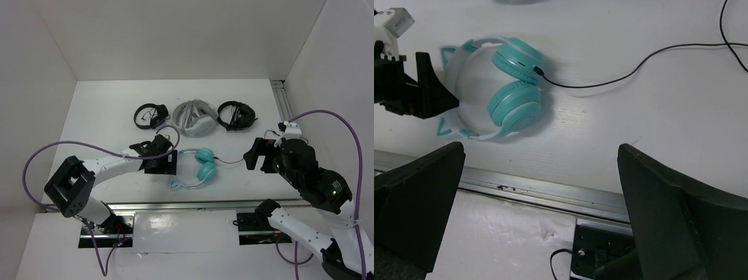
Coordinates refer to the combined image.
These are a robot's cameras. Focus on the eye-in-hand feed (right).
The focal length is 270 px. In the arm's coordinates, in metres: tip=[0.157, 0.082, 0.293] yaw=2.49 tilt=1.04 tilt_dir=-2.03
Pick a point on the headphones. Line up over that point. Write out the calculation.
Headphones: pixel (513, 85)
Where the gripper would land: (604, 150)
Gap right in the picture ≈ -0.121 m
Gap up in the picture ≈ 0.094 m
Picture right, in the arm's axes = (cos(yaw), sin(yaw)) = (cos(2.49), sin(2.49)) = (-0.795, 0.606)
Picture up, in the arm's axes = (-sin(yaw), cos(yaw)) = (-0.606, -0.795)
Move = gap right · picture right + gap up · picture up = -0.121 · (-0.795, 0.606) + 0.094 · (-0.606, -0.795) = (0.039, -0.148) m
Goal = tip + move = (0.157, 0.082) + (0.039, -0.148) = (0.196, -0.066) m
Length of the move = √(0.039² + (-0.148)²) = 0.153 m
Lined up to begin with (within 0.02 m)? 0.153 ≥ 0.02, so no
